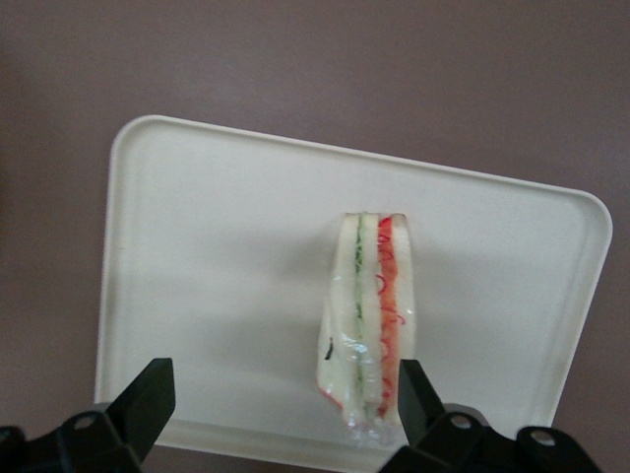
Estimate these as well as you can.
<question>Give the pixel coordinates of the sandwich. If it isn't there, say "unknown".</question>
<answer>(369, 316)</answer>
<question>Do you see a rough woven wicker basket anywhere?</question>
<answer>no</answer>
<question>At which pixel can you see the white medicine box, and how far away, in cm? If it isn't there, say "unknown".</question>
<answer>unknown</answer>
